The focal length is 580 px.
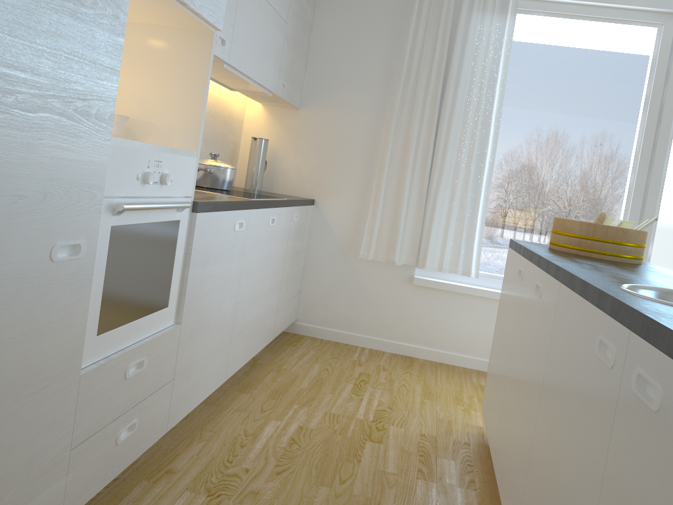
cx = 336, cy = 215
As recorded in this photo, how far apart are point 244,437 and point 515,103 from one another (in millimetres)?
2727

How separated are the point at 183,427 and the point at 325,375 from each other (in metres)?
1.08

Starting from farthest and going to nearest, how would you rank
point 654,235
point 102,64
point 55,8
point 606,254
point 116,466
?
point 654,235 > point 606,254 > point 116,466 > point 102,64 > point 55,8

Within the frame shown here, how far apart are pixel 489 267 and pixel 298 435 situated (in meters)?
1.97

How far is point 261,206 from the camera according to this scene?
9.24 ft

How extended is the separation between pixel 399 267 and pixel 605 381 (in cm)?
281

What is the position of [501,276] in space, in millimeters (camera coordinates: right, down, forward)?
(1107, 408, 3912)

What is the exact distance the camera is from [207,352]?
2399 mm

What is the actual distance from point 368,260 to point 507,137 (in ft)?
4.08

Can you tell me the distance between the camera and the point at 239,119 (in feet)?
13.2

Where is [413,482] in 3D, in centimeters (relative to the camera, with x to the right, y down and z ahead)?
(29, 102, 223)

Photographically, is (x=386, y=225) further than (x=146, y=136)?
Yes

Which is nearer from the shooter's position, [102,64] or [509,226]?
[102,64]

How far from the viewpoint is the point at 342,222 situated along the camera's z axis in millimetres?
4003

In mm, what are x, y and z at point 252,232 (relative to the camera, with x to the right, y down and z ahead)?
(-396, 79, 2748)

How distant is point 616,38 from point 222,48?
8.65ft

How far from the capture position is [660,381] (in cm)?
90

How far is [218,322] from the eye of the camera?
248 centimetres

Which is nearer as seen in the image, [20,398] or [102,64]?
[20,398]

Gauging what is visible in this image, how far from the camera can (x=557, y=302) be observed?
1.65 meters

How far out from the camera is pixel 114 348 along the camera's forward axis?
1.68 m

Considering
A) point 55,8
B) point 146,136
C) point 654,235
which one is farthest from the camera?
point 654,235

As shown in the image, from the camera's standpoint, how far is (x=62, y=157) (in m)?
1.28
